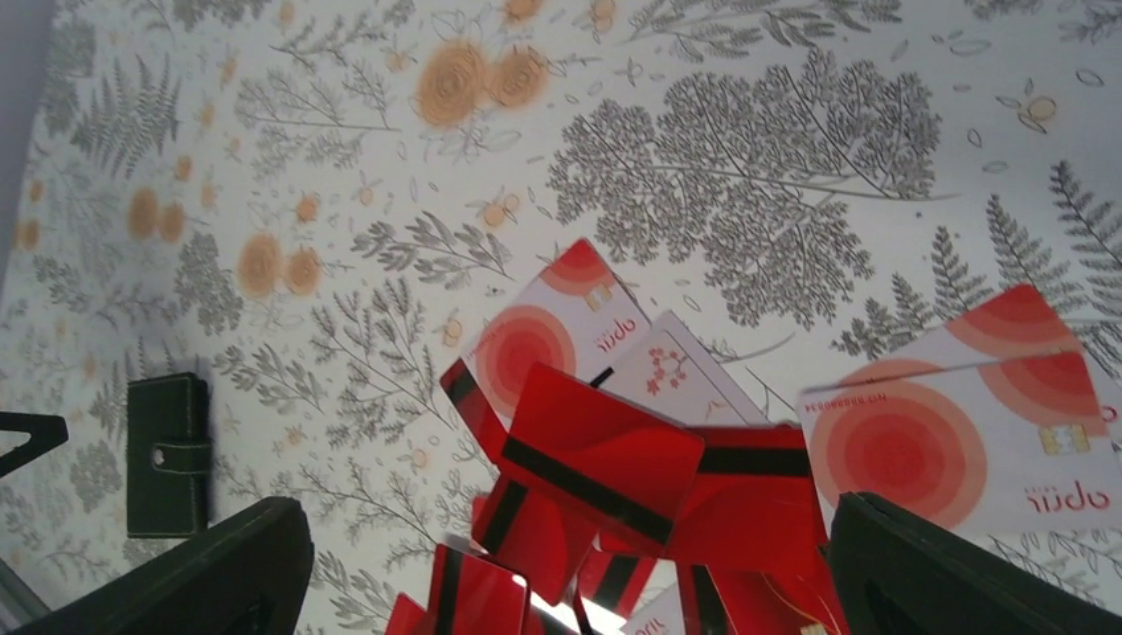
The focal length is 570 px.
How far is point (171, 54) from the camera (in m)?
0.417
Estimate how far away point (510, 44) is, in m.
0.281
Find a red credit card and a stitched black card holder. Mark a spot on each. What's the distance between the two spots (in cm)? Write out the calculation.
Red credit card: at (594, 453), depth ≈ 24.6 cm
Stitched black card holder: at (170, 400), depth ≈ 36.7 cm
Gap in the image plane ≈ 27.1 cm
Depth gap = 36.7 - 24.6 = 12.1 cm
Total distance = sqrt(gap in the image plane^2 + depth gap^2) = sqrt(27.1^2 + 12.1^2) = 29.7 cm
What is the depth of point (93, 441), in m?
0.437
